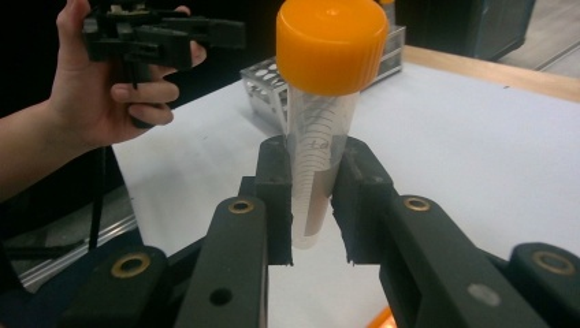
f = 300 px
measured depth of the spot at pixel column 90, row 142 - 11.9 inches.
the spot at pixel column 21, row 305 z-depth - 13.2 inches.
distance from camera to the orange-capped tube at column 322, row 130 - 2.8 inches.
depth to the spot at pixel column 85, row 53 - 9.9 inches.
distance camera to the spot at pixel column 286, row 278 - 10.2 inches.
